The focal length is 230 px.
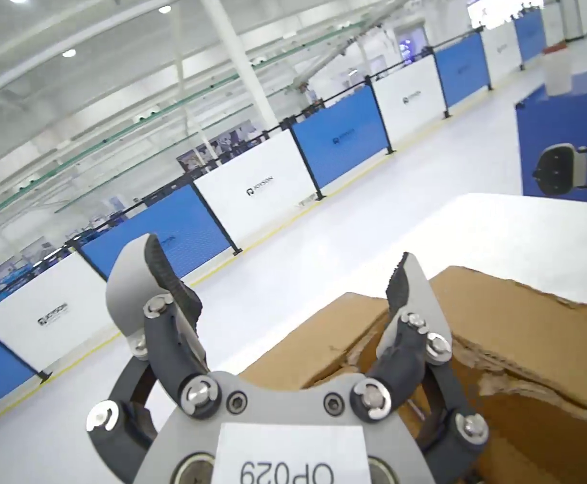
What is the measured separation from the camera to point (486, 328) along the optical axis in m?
0.235

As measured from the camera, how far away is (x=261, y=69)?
6568 millimetres

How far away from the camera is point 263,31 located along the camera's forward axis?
5.668 meters

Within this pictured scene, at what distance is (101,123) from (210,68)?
310.8 cm

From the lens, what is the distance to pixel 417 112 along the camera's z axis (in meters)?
3.501

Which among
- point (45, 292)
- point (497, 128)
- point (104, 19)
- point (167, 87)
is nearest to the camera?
point (45, 292)

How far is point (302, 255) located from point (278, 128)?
6.002 feet

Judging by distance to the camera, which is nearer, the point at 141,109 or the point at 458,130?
the point at 458,130

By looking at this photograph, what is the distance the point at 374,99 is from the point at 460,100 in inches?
68.46

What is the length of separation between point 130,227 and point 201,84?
5.788m

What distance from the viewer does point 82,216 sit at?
5480mm

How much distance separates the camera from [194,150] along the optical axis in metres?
6.521

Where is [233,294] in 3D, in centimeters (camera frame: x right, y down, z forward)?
(-55.5, 48.9, 210.5)

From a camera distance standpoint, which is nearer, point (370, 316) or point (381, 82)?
point (370, 316)

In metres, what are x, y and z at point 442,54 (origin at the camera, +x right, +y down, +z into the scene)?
(2.297, -2.898, 3.422)

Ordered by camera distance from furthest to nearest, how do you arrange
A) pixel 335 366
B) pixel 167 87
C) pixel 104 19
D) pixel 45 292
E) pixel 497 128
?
pixel 167 87
pixel 104 19
pixel 497 128
pixel 45 292
pixel 335 366

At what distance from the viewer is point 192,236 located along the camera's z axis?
8.767ft

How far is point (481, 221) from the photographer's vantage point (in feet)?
1.960

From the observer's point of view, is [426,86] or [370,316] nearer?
[370,316]

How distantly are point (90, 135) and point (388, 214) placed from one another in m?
7.047

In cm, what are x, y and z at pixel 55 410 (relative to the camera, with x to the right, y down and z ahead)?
(-205.1, 146.0, 168.3)

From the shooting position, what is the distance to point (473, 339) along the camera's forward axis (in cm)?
23.2

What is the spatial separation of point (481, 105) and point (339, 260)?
3.818 m
